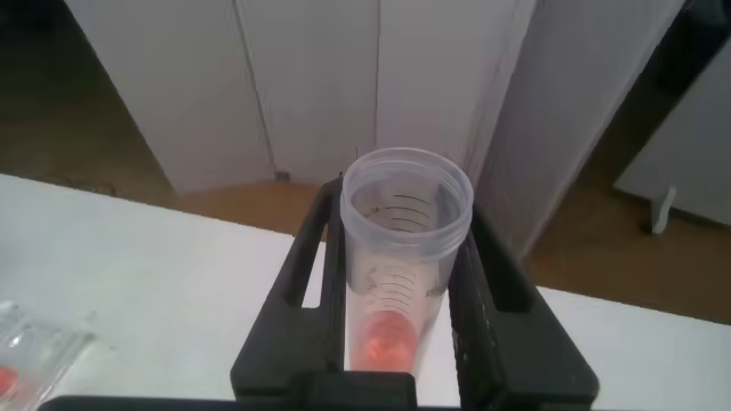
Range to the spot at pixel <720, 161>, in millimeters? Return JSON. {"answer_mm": 1135}
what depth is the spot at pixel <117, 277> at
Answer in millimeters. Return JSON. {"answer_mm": 407}
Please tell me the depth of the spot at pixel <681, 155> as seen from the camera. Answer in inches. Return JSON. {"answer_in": 46.4}
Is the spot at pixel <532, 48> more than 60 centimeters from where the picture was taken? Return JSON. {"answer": true}
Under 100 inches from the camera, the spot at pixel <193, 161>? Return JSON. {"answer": true}
